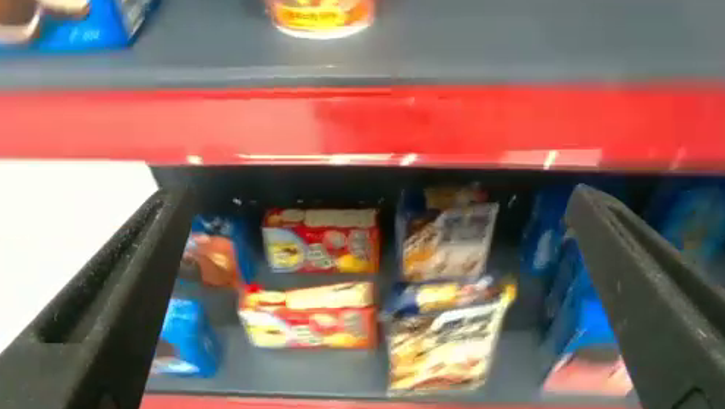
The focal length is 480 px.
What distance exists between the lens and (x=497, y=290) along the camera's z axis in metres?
0.46

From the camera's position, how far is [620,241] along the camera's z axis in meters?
0.10

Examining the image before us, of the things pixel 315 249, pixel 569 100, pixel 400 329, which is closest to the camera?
pixel 569 100

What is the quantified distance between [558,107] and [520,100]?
0.02 m

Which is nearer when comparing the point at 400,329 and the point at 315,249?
the point at 400,329

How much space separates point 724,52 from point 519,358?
1.258 feet

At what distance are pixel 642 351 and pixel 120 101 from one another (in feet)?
0.87

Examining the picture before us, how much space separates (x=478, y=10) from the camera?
310 mm

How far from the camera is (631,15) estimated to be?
1.012 feet

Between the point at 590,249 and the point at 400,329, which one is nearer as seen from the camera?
the point at 590,249

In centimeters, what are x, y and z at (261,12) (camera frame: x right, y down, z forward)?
(-6.6, -12.5, 31.4)

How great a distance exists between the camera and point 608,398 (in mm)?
524

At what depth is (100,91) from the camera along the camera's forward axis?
0.26m

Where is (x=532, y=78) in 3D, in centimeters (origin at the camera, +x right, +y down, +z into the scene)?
(8.9, -6.6, 25.6)

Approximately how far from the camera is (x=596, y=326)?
44.7 cm

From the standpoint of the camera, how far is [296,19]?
28.6 centimetres

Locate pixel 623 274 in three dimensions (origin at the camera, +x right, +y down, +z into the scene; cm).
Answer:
(5.6, 1.5, 10.3)

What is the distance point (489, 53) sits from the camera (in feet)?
0.90

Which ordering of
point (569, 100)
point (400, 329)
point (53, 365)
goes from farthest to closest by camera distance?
point (400, 329)
point (569, 100)
point (53, 365)

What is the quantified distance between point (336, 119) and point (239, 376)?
409 millimetres

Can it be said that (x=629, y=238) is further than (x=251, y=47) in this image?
No

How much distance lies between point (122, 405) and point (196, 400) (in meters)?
0.53

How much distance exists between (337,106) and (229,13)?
11.7 centimetres
